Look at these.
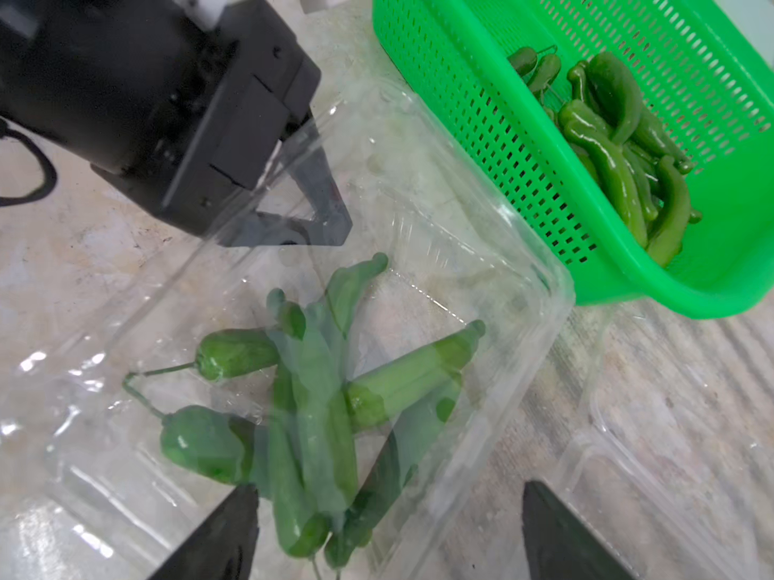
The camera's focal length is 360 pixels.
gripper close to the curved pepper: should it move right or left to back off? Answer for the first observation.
Left.
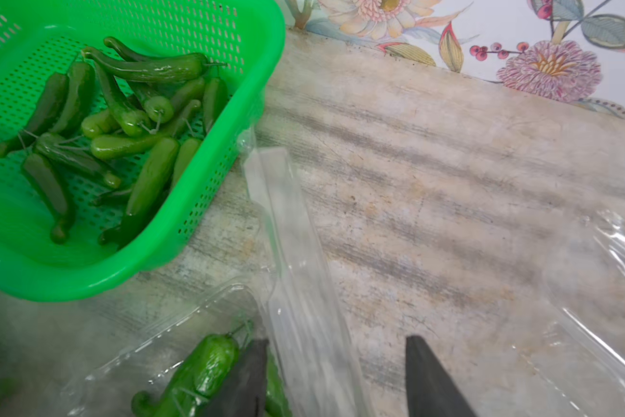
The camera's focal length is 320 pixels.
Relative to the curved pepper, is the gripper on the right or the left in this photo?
Right.
